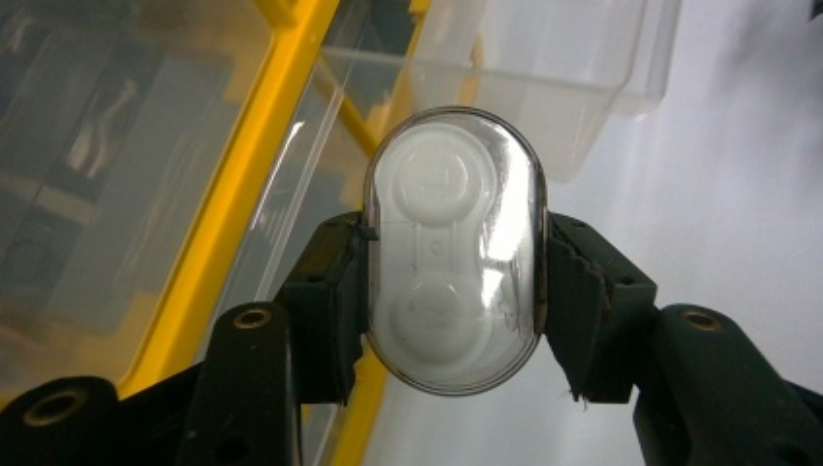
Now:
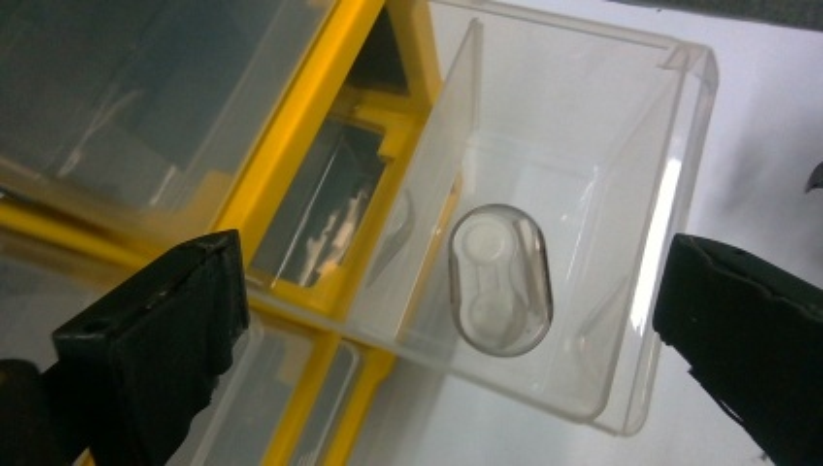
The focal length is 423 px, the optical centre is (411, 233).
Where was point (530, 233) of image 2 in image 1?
moved
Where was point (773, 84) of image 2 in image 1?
out of view
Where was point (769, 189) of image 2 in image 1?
[779, 37]
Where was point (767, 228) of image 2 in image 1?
[778, 73]
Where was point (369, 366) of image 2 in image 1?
hidden
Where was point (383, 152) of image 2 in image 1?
[412, 9]
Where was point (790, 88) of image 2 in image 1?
out of view
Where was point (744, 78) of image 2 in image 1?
out of view
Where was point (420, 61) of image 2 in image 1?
out of view
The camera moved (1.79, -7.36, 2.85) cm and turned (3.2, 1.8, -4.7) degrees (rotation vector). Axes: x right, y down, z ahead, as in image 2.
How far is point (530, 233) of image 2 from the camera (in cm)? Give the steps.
Same point in image 1: it moved, so can't triangulate
Depth by eye: about 18.0 cm
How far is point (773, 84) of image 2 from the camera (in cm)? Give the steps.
Same point in image 1: out of view, so can't triangulate
Depth by eye: about 32.3 cm
